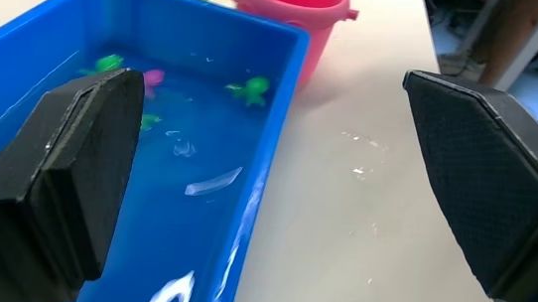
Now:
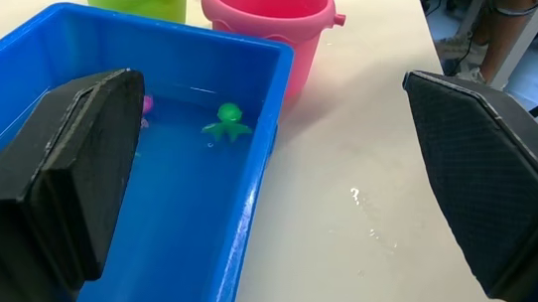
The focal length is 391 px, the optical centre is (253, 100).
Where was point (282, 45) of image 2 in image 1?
[299, 30]
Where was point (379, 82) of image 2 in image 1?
[382, 78]
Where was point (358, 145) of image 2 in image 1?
[358, 129]
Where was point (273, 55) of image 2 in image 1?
[291, 38]
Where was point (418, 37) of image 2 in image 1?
[421, 40]
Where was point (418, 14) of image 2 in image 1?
[423, 21]
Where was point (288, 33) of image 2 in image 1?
[307, 20]
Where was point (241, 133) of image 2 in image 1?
[255, 106]
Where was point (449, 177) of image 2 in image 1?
on the gripper
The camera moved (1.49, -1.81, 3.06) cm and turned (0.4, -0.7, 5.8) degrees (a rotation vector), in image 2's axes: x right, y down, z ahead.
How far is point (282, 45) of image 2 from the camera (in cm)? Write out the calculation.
In image 1: (299, 30)
Lens distortion: small
Corrected for the turn = (299, 30) rotated by (-0.4, 0.7, -5.8) degrees = (297, 28)
Disparity in y = 28 − 45 = -17 px
Pixels from centre = 28 − 100 = -72 px
Depth = (focal length × move down − pixels from centre × move ahead) / disparity = (391 × (-1.81) − (-72) × 3.06) / (-17) = (-707.71 − (-220.32)) / (-17) = -487.39 / (-17) = 28.7 cm
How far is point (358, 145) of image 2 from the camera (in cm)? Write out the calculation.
In image 1: (358, 129)
Lens distortion: small
Corrected for the turn = (358, 129) rotated by (-0.4, 0.7, -5.8) degrees = (366, 121)
Disparity in y = 121 − 145 = -24 px
Pixels from centre = 121 − 100 = 21 px
Depth = (focal length × move down − pixels from centre × move ahead) / disparity = (391 × (-1.81) − 21 × 3.06) / (-24) = (-707.71 − 64.26) / (-24) = -771.97 / (-24) = 32.2 cm
